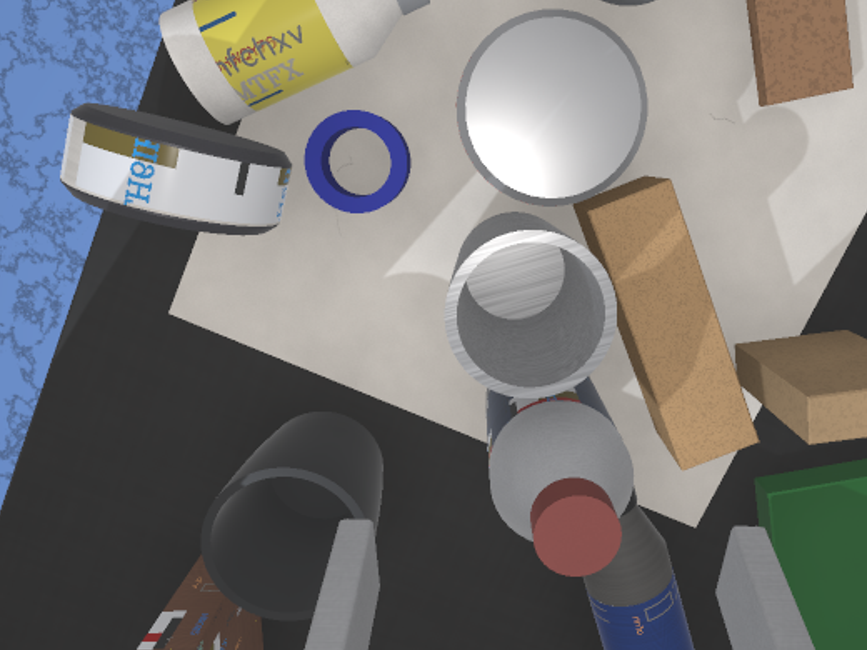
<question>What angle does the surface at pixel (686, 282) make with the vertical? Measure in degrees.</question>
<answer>90 degrees</answer>
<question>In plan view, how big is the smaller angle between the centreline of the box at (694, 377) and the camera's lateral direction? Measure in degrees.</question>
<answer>67 degrees</answer>
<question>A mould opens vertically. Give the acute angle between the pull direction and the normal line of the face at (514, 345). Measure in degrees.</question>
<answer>89 degrees</answer>
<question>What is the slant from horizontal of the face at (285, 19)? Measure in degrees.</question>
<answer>7 degrees</answer>
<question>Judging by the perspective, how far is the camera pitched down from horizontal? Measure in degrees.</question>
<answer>75 degrees</answer>
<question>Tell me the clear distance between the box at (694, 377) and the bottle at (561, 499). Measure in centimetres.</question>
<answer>2.3 cm</answer>
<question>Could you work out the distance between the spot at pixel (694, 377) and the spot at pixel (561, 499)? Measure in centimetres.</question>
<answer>11.1 cm</answer>
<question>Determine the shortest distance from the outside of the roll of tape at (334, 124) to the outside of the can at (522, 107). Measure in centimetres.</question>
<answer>2.6 cm</answer>
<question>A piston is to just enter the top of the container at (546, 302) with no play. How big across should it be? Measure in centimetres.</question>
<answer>5.4 cm</answer>
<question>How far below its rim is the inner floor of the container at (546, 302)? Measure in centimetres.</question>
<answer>9.7 cm</answer>
